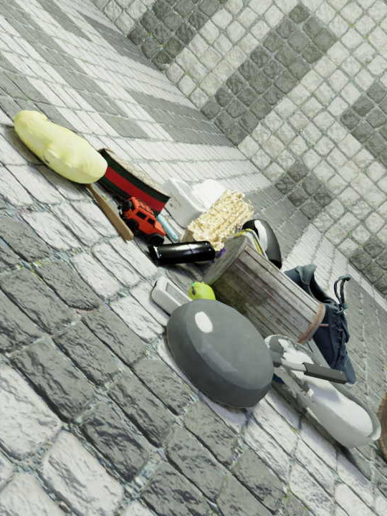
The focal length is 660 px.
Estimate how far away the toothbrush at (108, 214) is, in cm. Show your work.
Edge pixels: (88, 184), (130, 240)
Physical span parallel to the image plane ~ 11.8 cm
Span in the image = sqrt((130 - 88)**2 + (240 - 184)**2) = 70 px
Depth = focal length * physical span / span in the image = 660 * 11.8 / 70 = 111.3 cm
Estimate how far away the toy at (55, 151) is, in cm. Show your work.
Edge pixels: (13, 117), (102, 176)
Physical span parallel to the image plane ~ 17.4 cm
Span in the image = sqrt((102 - 13)**2 + (176 - 117)**2) = 107 px
Depth = focal length * physical span / span in the image = 660 * 17.4 / 107 = 107.3 cm
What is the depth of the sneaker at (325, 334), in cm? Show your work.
Edge pixels: (302, 265), (353, 384)
Physical span parallel to the image plane ~ 26.6 cm
Span in the image = sqrt((353 - 302)**2 + (384 - 265)**2) = 129 px
Depth = focal length * physical span / span in the image = 660 * 26.6 / 129 = 136.1 cm
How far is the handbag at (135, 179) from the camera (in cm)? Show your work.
Edge pixels: (97, 150), (169, 198)
Physical span parallel to the image plane ~ 16.4 cm
Span in the image = sqrt((169 - 97)**2 + (198 - 150)**2) = 87 px
Depth = focal length * physical span / span in the image = 660 * 16.4 / 87 = 124.4 cm
